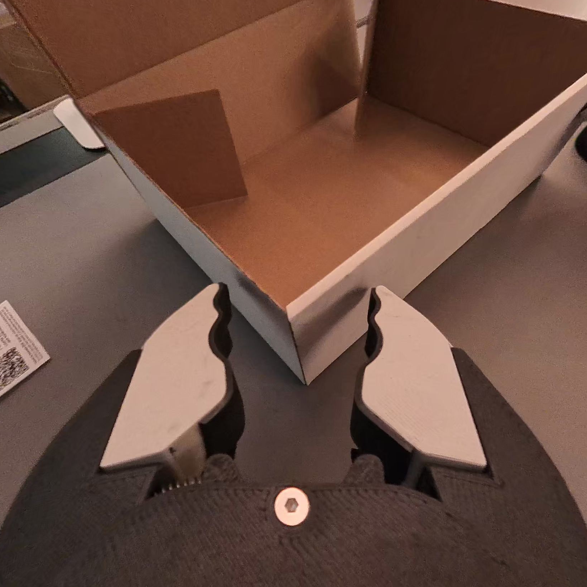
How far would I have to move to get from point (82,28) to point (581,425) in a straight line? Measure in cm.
39.6
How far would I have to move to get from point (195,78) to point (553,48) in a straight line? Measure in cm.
28.5
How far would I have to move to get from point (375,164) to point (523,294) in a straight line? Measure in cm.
18.4
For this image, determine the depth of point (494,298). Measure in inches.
8.5
